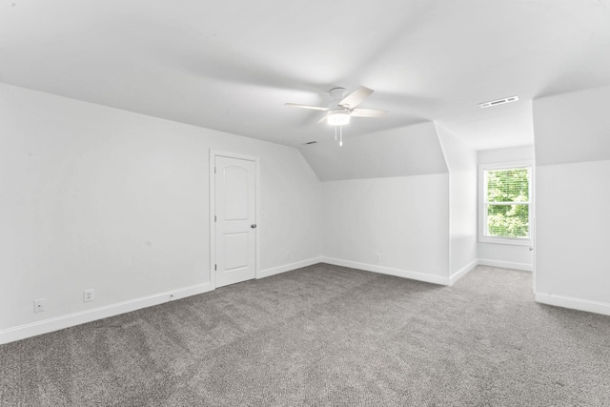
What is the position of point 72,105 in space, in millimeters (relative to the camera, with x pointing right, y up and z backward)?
(-2541, 1075, -3066)

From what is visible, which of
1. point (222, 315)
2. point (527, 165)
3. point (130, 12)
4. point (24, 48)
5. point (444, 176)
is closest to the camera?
point (130, 12)

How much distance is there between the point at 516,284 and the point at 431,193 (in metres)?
1.94

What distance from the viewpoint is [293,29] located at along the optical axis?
72.1 inches

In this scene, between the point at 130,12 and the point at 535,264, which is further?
the point at 535,264

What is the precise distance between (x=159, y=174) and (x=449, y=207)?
4.35m

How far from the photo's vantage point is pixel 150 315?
3318mm

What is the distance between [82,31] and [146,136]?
1.85 metres

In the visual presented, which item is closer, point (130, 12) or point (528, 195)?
point (130, 12)

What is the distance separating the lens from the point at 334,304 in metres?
3.68

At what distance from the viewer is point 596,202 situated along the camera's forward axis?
11.0 ft

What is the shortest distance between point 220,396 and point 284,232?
3612 millimetres

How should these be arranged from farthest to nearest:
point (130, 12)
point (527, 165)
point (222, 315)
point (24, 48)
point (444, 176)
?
point (527, 165)
point (444, 176)
point (222, 315)
point (24, 48)
point (130, 12)

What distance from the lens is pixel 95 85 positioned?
272cm

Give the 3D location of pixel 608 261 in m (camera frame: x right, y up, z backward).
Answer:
(3.54, -0.68, -3.27)

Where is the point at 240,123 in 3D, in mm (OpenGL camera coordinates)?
(-910, 1132, -3961)

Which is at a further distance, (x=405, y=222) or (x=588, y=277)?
(x=405, y=222)

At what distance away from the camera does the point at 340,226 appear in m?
5.92

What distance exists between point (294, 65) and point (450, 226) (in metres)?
3.59

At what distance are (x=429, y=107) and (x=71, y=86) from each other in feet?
12.4

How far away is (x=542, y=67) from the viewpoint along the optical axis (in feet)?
7.64

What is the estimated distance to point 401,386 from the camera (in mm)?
2018

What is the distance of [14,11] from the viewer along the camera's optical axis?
5.52 feet
